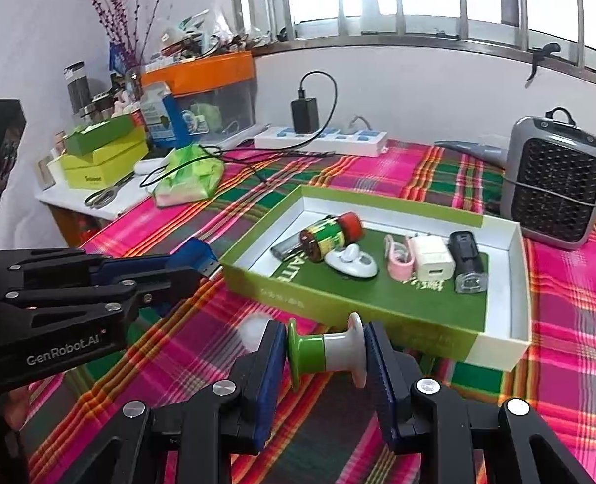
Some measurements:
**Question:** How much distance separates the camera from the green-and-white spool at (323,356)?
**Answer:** about 10.9 centimeters

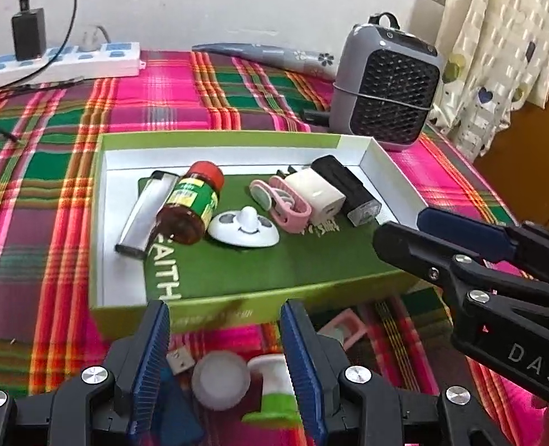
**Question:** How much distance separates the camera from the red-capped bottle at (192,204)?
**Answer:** about 20.0 centimeters

